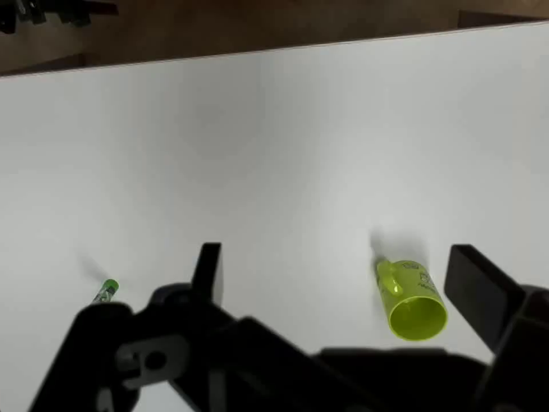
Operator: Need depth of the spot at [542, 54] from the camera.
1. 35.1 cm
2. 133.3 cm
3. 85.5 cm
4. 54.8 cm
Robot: 4
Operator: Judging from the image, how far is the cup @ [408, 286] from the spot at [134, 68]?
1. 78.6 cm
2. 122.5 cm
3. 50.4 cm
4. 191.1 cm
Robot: 3
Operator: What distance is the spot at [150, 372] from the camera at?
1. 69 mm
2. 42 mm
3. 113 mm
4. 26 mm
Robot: 3
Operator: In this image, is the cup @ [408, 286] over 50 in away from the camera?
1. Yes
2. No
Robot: 2
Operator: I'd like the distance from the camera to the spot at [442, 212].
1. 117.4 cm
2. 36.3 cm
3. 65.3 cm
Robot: 3
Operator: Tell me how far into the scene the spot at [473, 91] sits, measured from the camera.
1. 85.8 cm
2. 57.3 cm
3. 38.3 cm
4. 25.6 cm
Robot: 2
